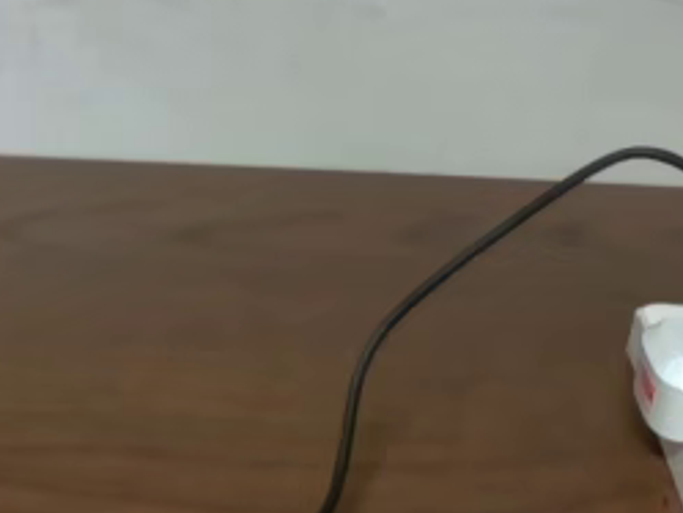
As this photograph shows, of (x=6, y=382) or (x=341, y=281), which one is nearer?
(x=6, y=382)

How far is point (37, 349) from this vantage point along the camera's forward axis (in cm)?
43.1

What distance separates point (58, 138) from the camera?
640 millimetres

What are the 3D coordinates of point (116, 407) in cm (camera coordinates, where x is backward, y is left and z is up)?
(-39.1, 9.4, -6.5)

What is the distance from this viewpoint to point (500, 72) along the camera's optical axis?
0.59 m

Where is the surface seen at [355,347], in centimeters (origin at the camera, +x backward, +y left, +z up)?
(-42.9, -0.8, -4.4)

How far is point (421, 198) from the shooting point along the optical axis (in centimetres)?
58.1

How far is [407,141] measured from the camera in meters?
0.62

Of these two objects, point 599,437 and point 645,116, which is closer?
point 599,437

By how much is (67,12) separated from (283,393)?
32.9 cm

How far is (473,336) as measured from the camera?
0.44 meters

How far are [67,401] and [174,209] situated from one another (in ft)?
0.63

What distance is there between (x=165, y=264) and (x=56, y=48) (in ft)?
0.64

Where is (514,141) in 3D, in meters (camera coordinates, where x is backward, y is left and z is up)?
(-0.607, -0.120, 0.079)

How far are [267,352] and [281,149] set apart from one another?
235mm

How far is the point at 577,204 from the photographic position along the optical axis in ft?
1.91

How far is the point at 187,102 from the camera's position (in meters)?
0.62

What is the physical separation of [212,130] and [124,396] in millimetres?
273

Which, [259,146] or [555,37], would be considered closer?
[555,37]

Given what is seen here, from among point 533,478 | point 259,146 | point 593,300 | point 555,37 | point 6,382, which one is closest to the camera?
point 533,478

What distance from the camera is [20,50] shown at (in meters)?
0.61

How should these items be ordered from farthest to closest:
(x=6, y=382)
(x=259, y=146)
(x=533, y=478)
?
(x=259, y=146), (x=6, y=382), (x=533, y=478)

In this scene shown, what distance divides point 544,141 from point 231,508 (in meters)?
0.37
